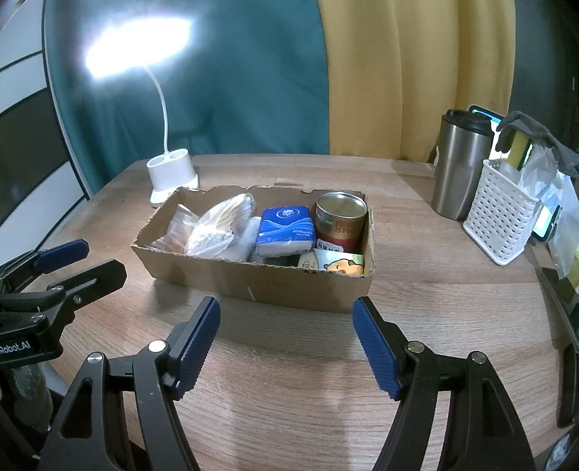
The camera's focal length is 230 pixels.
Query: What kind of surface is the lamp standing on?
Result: It is standing on a light brown tabletop with a wood-grain look.
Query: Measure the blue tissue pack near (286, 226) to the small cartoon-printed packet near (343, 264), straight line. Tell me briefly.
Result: Somewhere around 3 inches.
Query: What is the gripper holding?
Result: Nothing
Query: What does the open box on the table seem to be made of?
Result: Brown cardboard
